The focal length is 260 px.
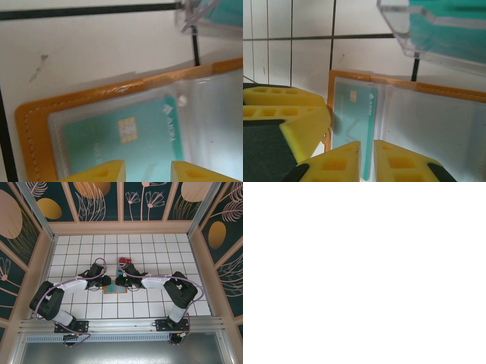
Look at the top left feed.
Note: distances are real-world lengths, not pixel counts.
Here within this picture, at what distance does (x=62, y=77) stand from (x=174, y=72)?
0.058 metres

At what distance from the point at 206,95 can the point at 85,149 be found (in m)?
0.068

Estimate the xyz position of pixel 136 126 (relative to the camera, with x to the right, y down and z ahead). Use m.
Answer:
(0.008, 0.017, 0.125)

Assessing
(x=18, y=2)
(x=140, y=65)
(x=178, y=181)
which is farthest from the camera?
(x=140, y=65)

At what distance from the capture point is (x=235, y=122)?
0.461 ft

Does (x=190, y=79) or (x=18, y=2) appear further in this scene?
(x=190, y=79)

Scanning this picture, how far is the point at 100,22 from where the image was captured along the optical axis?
11.9cm

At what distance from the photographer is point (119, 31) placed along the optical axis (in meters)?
0.122

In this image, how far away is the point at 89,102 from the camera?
119mm

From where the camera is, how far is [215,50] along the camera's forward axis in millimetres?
145

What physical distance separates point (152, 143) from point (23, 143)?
0.058 m

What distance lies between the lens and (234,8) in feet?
0.396

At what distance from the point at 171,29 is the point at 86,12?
0.045 m

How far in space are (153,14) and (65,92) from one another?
0.058m

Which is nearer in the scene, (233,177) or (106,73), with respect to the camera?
(106,73)

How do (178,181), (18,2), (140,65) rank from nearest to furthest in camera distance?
1. (178,181)
2. (18,2)
3. (140,65)

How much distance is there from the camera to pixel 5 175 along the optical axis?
110 millimetres

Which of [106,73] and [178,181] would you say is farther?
[106,73]

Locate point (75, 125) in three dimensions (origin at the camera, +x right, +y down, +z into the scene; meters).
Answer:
(-0.020, 0.015, 0.116)

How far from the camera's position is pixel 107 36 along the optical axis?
12.0cm

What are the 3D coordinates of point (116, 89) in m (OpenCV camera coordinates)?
(-0.002, -0.001, 0.123)

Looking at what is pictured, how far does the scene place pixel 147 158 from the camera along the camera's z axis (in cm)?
12.7
